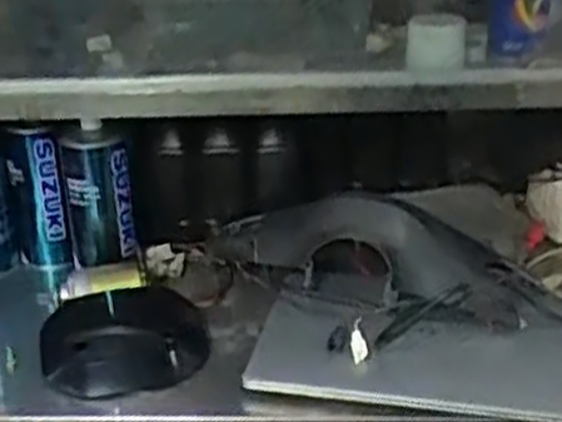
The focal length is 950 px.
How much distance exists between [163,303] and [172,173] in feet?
0.527

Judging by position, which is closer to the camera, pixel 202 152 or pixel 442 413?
pixel 442 413

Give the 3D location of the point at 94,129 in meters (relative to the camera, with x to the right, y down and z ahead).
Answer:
(-0.209, -0.091, 1.059)

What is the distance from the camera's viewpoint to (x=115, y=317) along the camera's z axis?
1.071 meters

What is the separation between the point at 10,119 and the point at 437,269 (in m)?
0.501

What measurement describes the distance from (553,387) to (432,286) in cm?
17.3

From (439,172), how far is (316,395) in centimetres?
45.2

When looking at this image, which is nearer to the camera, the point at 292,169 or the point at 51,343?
the point at 51,343

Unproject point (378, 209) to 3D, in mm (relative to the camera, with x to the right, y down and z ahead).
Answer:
(108, -1, 1069)

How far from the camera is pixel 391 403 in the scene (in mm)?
908

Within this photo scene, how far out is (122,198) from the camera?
1.110 m

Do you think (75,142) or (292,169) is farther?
(292,169)

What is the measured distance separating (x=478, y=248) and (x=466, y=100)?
0.164 meters

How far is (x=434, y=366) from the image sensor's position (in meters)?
0.933

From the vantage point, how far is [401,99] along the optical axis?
102.5cm

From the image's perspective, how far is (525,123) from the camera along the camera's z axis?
50.93 inches

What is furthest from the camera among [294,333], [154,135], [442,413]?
[154,135]

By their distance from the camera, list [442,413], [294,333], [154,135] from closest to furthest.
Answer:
[442,413] < [294,333] < [154,135]

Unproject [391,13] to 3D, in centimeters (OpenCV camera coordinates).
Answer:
(12.6, -22.6, 110.0)

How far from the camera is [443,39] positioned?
103.7cm

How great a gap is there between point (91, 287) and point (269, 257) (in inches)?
8.07

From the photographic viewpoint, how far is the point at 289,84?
103.1cm

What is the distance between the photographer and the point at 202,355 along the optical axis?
3.311ft
